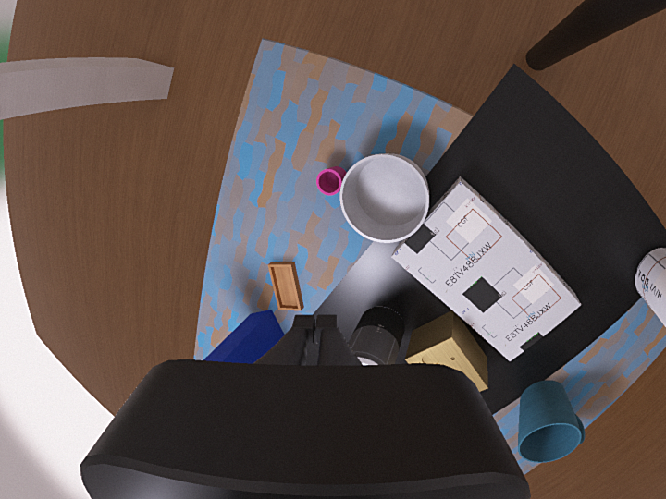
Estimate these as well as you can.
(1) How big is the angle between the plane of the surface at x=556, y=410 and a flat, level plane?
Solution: 85 degrees
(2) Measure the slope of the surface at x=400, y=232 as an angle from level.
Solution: 85 degrees
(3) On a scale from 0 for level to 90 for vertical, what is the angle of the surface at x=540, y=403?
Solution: 85 degrees
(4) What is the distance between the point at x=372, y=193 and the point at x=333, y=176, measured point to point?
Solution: 0.053 m
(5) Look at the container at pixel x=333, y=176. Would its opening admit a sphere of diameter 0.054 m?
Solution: nope
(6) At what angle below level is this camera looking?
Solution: 60 degrees
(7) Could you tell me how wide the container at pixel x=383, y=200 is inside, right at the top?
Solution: 0.094 m
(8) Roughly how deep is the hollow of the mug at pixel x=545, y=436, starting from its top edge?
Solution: 0.093 m
